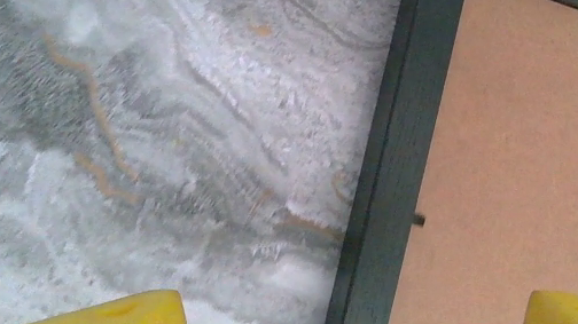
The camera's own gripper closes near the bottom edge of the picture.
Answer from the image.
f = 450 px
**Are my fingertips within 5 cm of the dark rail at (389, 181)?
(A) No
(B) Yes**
(A)

